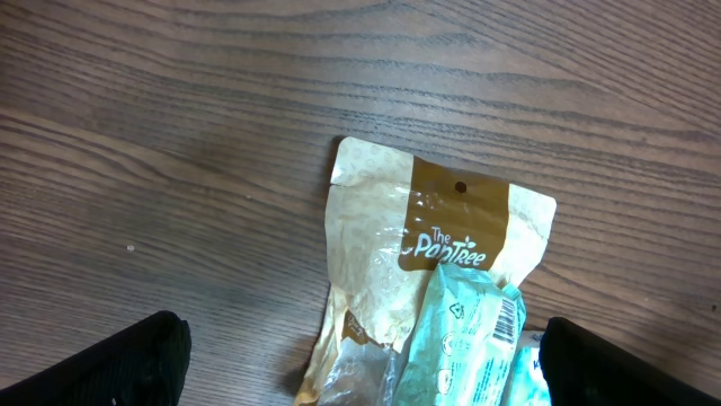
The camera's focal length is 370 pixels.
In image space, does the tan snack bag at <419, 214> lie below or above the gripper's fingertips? Above
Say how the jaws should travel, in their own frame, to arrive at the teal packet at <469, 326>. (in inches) right 2.3 / down 3.0 / forward 3.1
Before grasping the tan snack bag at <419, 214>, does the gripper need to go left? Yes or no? No
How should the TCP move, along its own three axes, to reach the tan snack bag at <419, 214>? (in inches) right 1.3 / down 0.8 / forward 4.2
